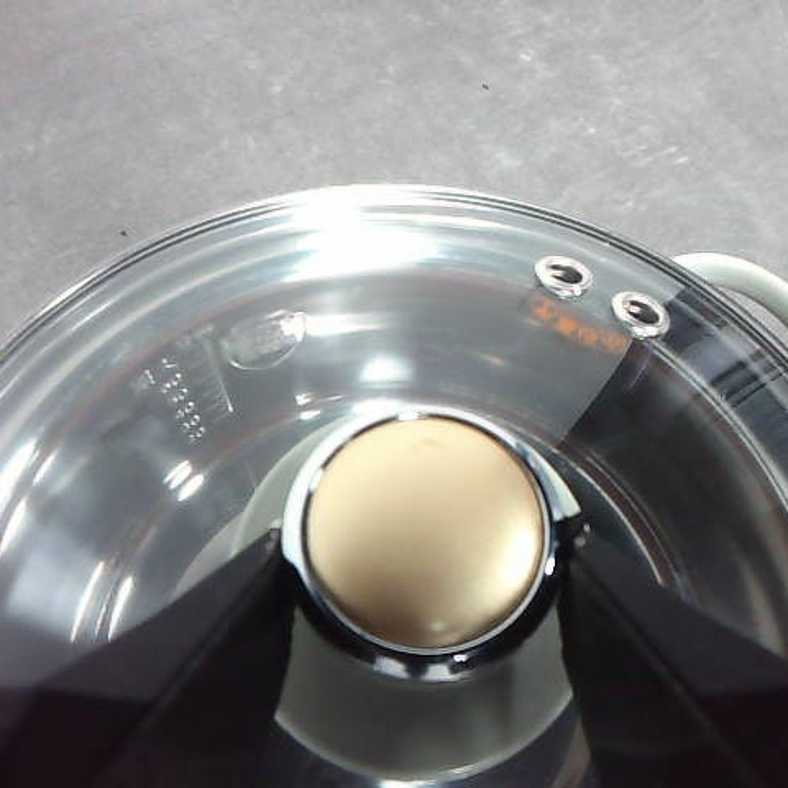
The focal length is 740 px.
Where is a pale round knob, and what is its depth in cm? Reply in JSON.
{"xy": [424, 516], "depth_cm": 11.0}
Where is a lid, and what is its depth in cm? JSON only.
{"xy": [140, 434], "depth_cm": 18.5}
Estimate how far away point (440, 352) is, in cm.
20.1
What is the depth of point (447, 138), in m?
0.43
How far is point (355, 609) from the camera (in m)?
0.10
